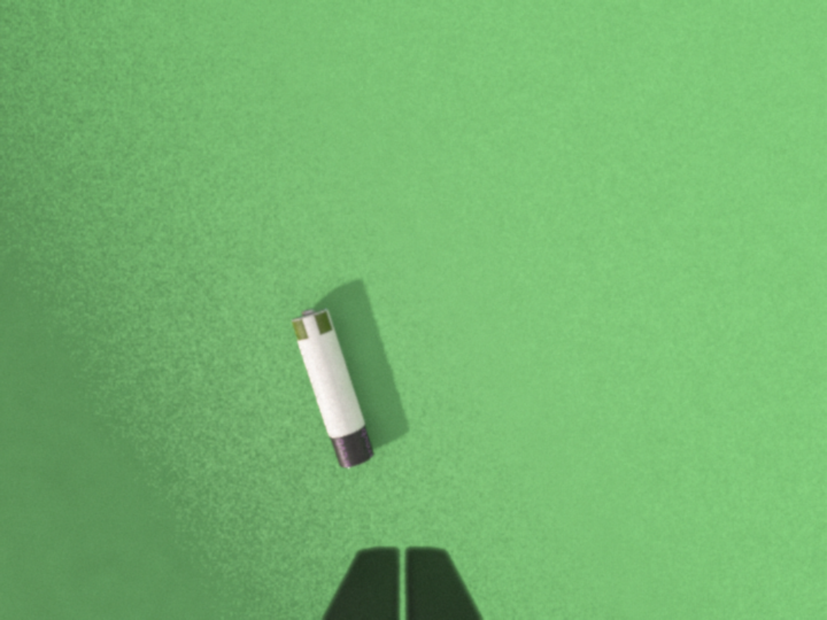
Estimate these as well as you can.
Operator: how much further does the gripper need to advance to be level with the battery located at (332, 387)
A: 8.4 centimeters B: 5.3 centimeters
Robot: A
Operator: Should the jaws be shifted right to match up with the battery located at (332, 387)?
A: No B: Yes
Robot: A
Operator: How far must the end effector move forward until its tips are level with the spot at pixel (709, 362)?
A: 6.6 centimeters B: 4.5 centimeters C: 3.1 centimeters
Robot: A
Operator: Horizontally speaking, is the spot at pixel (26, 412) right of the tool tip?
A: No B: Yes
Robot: A
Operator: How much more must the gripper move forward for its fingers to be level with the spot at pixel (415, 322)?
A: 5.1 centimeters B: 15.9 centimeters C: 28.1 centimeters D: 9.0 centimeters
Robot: D
